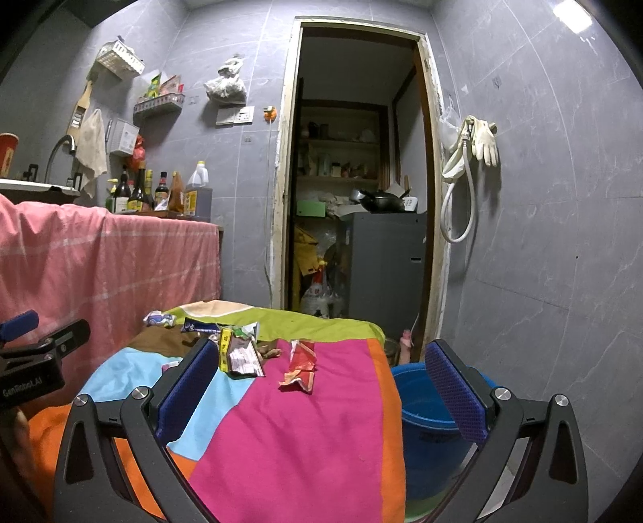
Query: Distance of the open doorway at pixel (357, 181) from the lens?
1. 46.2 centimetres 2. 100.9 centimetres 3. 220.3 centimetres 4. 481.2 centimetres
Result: 3
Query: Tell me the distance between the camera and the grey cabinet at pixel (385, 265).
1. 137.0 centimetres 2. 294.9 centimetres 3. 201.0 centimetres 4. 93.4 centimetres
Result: 1
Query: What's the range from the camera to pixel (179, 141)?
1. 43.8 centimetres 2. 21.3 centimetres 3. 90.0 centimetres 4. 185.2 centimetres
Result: 3
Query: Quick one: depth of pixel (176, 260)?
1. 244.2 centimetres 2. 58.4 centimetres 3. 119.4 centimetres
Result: 2
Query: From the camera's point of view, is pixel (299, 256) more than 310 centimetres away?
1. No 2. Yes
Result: 1
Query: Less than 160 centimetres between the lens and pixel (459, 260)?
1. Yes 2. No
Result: 1
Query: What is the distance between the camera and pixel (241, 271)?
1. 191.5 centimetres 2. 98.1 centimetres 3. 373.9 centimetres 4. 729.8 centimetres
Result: 2
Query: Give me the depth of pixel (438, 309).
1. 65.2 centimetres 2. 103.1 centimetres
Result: 2
